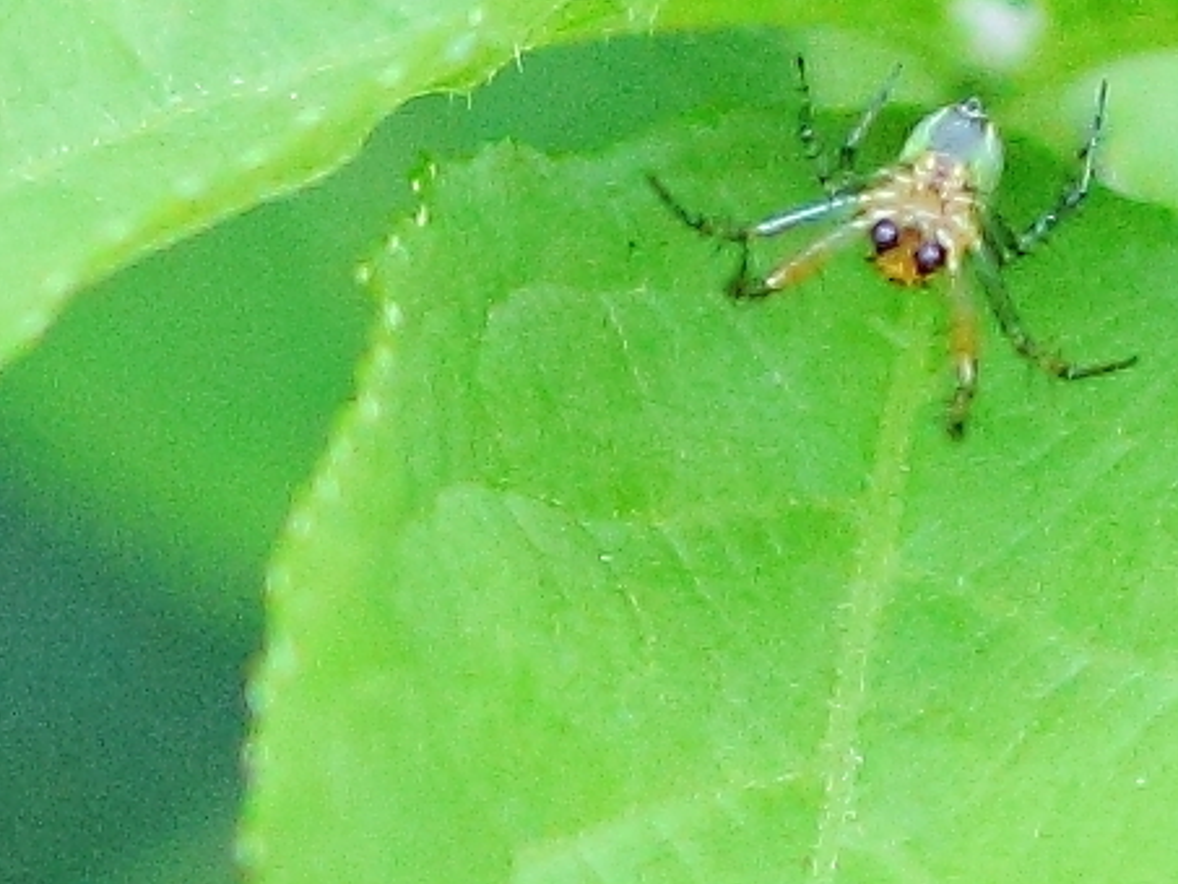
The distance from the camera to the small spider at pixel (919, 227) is 10.7 centimetres.
